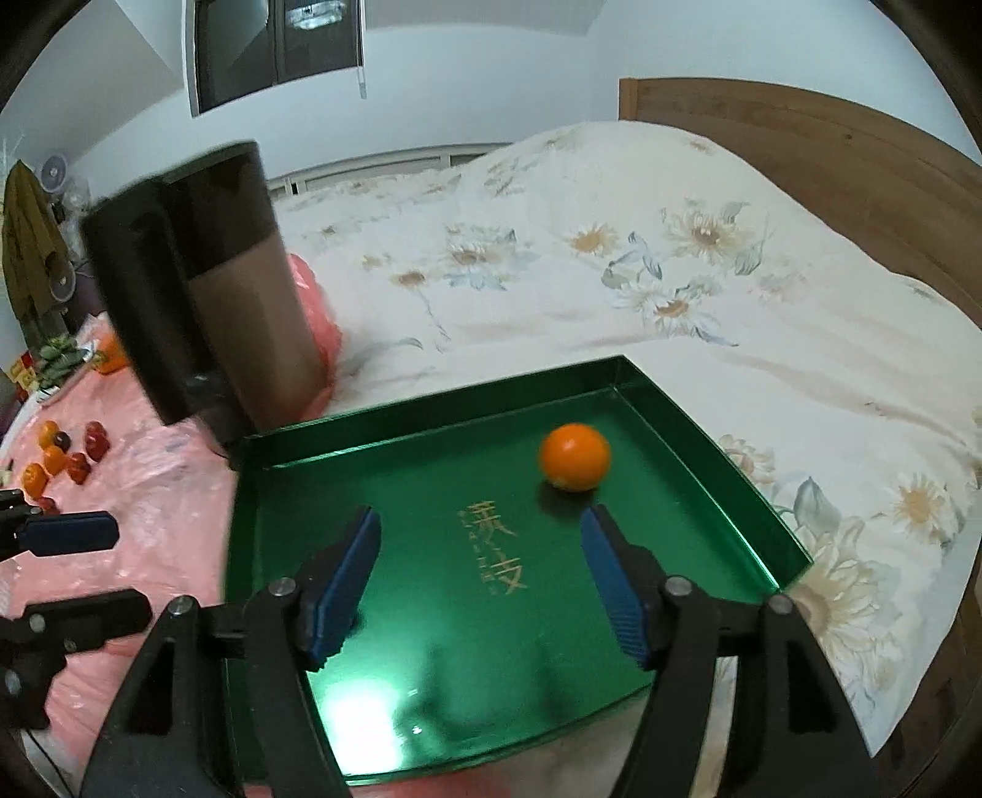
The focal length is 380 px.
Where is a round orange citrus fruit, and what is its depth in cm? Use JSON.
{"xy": [576, 456], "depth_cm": 20.7}
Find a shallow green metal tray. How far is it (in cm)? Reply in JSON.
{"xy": [677, 484], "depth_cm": 22.6}
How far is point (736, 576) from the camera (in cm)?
17.0
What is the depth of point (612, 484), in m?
0.231
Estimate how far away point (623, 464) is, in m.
0.243
